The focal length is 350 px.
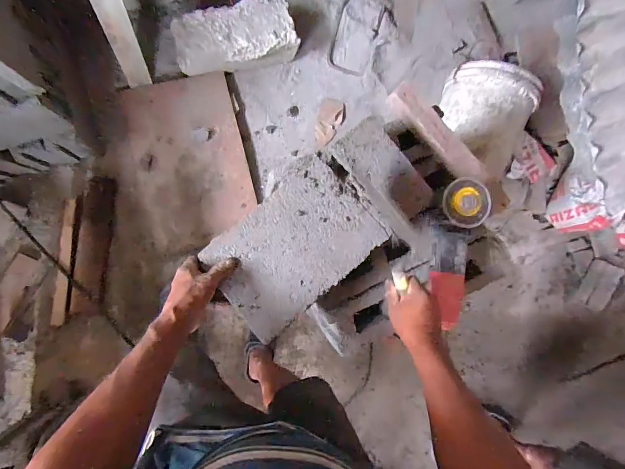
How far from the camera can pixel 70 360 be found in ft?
3.550

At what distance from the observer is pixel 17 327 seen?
104.7 cm

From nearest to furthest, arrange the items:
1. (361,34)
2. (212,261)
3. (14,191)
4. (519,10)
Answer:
(212,261) < (14,191) < (361,34) < (519,10)

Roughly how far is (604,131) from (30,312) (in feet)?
5.310

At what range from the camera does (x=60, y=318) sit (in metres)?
1.091

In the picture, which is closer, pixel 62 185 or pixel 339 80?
pixel 62 185

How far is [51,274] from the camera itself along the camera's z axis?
108.4 cm

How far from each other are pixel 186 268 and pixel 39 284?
87.5 centimetres

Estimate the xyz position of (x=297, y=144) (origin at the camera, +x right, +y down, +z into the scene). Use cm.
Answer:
(-5.9, -33.7, 129.5)

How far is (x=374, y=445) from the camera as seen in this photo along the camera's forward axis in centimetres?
126.0

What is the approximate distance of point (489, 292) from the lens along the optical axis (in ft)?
4.720

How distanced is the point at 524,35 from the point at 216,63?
1306 mm

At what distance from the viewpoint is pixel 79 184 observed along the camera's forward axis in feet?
3.634

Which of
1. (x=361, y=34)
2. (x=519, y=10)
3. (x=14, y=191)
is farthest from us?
(x=519, y=10)

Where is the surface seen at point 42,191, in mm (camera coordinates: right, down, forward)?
(-871, -140, 1082)

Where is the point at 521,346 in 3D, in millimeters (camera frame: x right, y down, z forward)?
(825, 442, 1419)

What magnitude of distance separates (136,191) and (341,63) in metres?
0.884

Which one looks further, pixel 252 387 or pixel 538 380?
pixel 538 380

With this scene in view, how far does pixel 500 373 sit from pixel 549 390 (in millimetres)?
215

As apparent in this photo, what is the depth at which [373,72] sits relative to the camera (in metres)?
1.338

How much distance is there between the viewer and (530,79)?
1097mm

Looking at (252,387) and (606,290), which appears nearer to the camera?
(252,387)

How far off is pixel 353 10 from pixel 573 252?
133.0cm
